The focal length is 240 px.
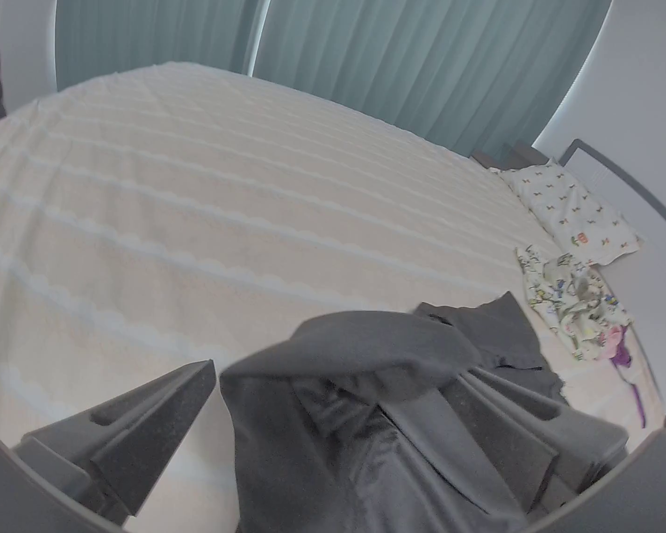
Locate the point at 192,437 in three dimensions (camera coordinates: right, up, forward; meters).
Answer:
(-0.087, -0.110, 0.122)

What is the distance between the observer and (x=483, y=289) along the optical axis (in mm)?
344

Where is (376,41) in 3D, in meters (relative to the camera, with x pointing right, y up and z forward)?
(0.231, 1.111, 0.905)

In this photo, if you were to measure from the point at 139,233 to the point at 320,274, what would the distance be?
18.8 cm

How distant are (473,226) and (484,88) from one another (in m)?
1.215

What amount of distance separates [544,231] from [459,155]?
1.703 feet

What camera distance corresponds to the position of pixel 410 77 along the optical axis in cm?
103.4

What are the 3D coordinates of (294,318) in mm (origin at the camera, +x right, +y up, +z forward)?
(-33, -45, 206)

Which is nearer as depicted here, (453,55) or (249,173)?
(249,173)

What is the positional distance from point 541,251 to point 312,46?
1330mm

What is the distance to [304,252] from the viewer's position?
10.26 inches

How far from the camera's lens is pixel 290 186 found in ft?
1.094

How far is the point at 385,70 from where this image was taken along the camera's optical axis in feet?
3.324

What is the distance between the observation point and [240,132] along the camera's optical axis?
400 millimetres

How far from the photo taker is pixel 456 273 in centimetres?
34.2

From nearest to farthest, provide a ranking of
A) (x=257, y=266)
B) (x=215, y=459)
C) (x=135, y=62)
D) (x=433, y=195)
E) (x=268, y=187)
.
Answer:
(x=215, y=459), (x=257, y=266), (x=268, y=187), (x=433, y=195), (x=135, y=62)

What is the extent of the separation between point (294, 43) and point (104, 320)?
4.579 feet

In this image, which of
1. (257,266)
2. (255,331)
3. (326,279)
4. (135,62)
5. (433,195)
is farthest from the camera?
(135,62)

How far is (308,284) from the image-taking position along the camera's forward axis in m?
0.235

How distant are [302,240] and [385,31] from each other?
4.270ft

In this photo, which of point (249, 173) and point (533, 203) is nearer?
point (249, 173)

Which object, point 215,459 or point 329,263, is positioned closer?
point 215,459

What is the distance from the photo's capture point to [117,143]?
0.258 m
